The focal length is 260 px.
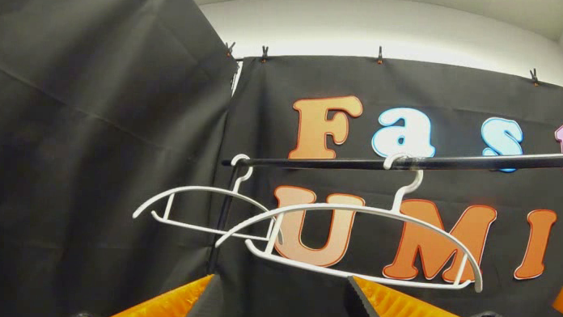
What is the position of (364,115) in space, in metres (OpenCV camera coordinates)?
(0.301, -0.178, 0.895)

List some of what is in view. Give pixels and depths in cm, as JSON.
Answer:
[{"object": "black rod", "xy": [483, 161], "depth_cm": 23.6}]

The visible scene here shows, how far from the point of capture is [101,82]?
20.97 inches

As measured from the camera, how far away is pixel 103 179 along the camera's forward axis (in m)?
0.565

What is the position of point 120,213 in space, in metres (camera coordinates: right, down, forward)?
(-0.455, 0.176, 0.614)

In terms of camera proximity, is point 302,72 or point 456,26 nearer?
point 302,72

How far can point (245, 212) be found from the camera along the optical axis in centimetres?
92.4

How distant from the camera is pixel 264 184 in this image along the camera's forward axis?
912 millimetres

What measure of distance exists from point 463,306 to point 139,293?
1064 mm

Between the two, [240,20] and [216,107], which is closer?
[216,107]

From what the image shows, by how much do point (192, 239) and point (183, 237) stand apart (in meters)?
0.054

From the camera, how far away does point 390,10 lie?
1732mm

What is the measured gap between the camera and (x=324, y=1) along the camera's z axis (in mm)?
1971

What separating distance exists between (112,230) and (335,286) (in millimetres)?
715

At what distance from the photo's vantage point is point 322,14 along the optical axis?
190.3cm

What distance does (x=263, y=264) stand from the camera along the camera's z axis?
0.864 meters

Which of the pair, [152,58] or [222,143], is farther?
[222,143]

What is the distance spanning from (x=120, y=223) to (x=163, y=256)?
235mm
